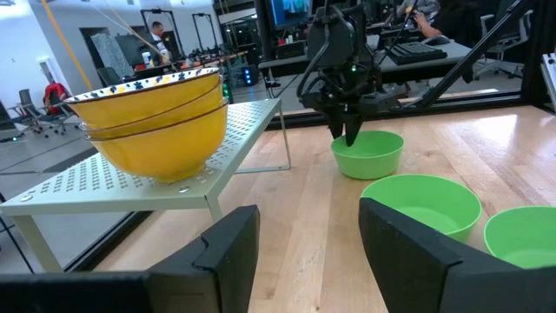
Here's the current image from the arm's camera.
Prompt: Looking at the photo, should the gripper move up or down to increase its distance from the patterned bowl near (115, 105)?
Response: down

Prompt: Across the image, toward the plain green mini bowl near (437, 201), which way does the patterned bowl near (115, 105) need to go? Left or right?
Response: right

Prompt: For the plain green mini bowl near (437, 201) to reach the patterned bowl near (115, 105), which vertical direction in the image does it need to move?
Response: up

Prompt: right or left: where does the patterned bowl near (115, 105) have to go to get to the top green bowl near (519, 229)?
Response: right

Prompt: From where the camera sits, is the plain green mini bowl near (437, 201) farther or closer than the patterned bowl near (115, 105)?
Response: farther

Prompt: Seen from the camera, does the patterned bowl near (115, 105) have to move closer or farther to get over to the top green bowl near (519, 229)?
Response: farther

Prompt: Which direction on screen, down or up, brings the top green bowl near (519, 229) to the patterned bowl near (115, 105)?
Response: up

